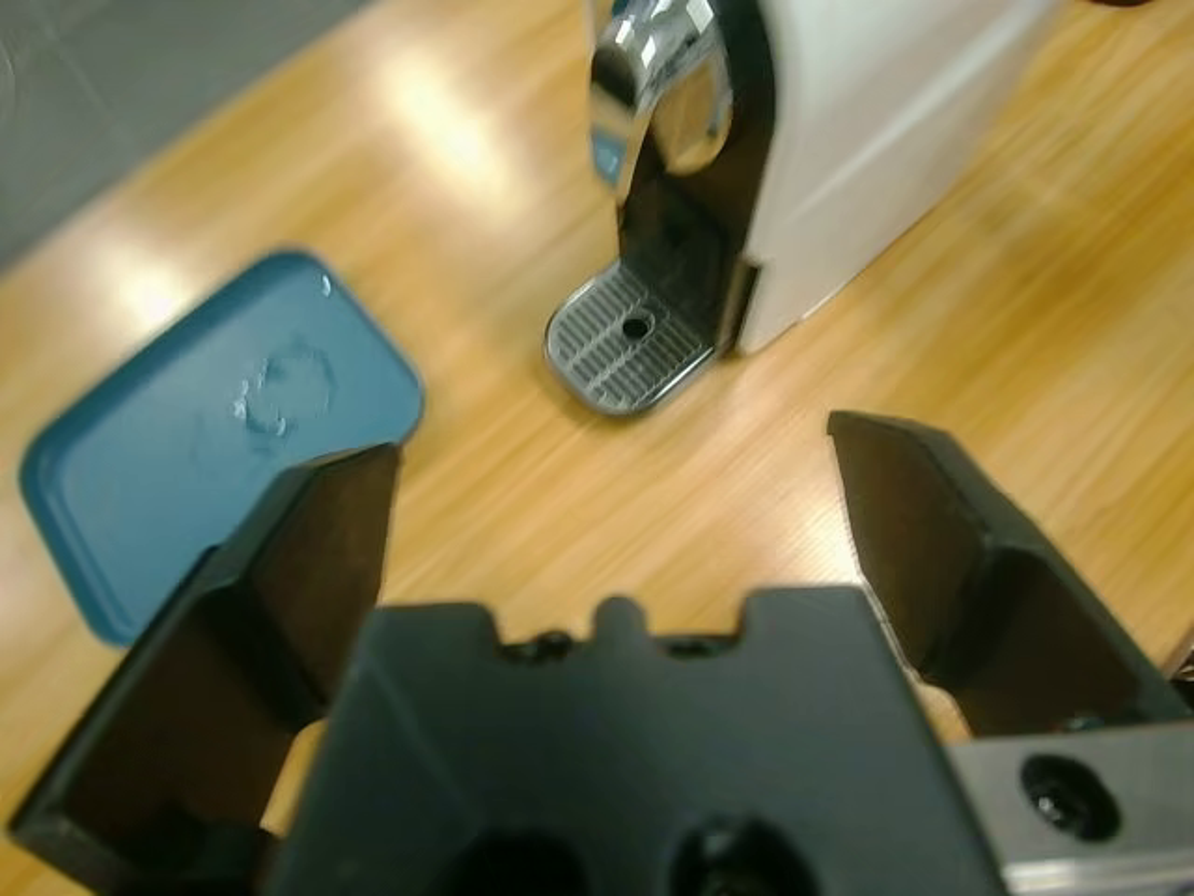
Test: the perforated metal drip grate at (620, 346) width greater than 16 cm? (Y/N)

N.

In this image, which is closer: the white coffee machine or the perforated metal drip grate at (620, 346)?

The white coffee machine.

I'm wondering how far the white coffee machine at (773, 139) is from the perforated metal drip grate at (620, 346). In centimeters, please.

15.6 cm.

